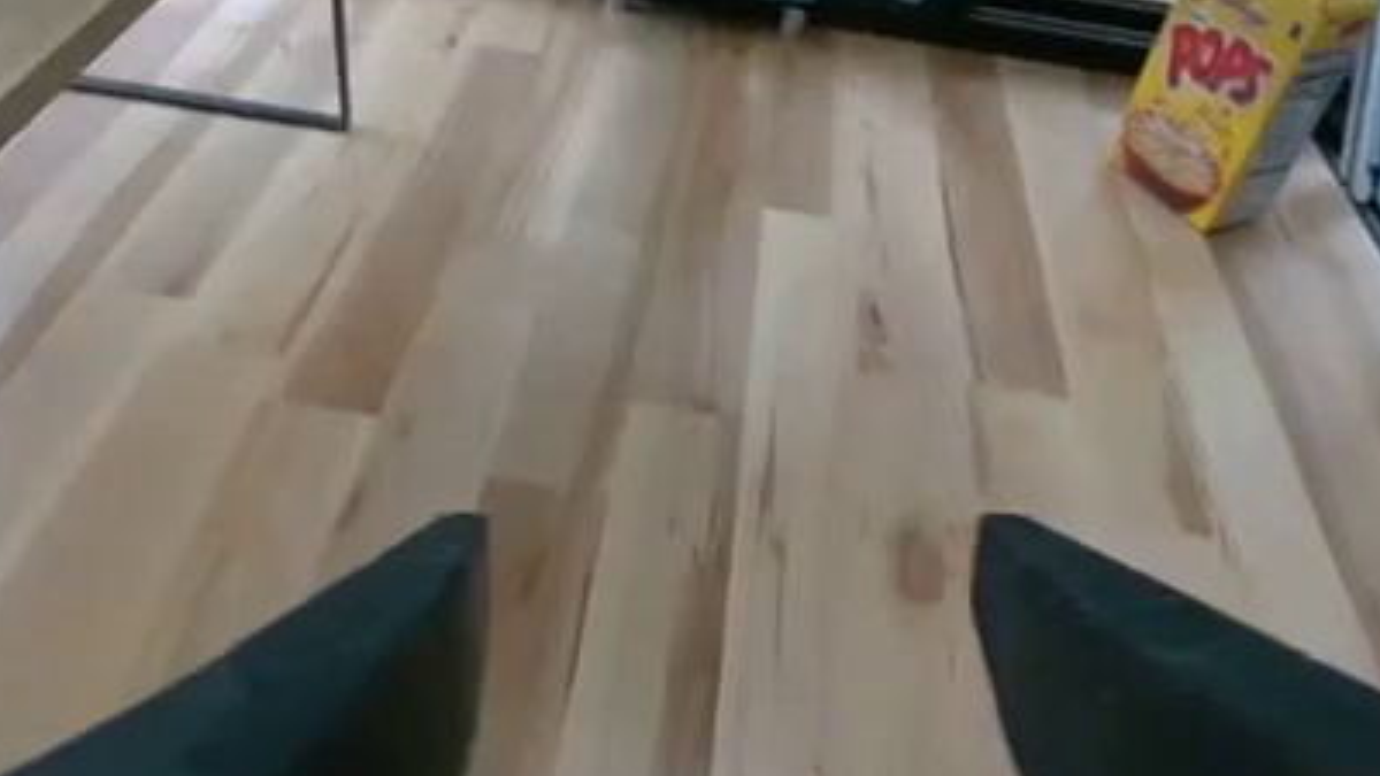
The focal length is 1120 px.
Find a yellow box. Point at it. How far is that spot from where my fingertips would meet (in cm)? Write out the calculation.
Where the fingertips would meet: at (749, 571), depth ≈ 11.0 cm
Yellow box: at (1240, 70), depth ≈ 51.5 cm
Forward = object depth - fingertip depth = 51.5 - 11.0 = 40.5 cm
Right of the fingertips ≈ 26.6 cm
Down from the fingertips ≈ -16.0 cm
Distance = √(forward² + right² + down²) = √(40.5² + 26.6² + (-16.0)²) = 51.0 cm
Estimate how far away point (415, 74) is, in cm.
59.1
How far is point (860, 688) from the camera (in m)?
0.346
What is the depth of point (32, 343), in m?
0.417
